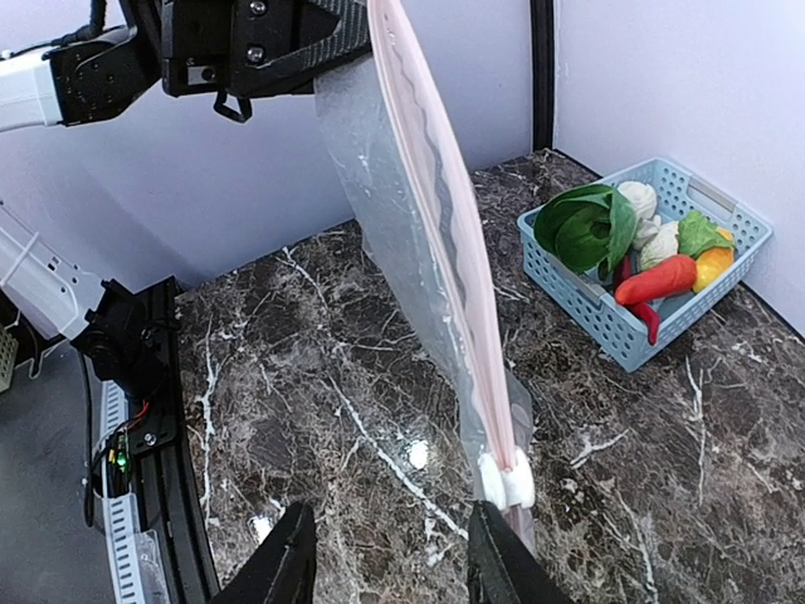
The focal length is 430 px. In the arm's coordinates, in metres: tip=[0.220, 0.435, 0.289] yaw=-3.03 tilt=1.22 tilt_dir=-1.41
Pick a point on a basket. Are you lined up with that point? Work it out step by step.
Basket: at (580, 295)
Spot straight below the gripper: (442, 602)
Gap right in the image ≈ 0.167 m
Gap up in the image ≈ 0.269 m
Image right, in the arm's axes = (cos(yaw), sin(yaw)) = (cos(-3.03), sin(-3.03)) = (-0.994, -0.111)
Image up, in the arm's axes = (-sin(yaw), cos(yaw)) = (0.111, -0.994)
Move = gap right * image right + gap up * image up = 0.167 * (-0.994, -0.111) + 0.269 * (0.111, -0.994) = (-0.136, -0.286) m
New position = tip + move = (0.220, 0.435) + (-0.136, -0.286) = (0.084, 0.149) m
Length of the move = sqrt((-0.136)^2 + (-0.286)^2) = 0.317 m
Lined up (within 0.02 m)? 0.317 >= 0.02, so no
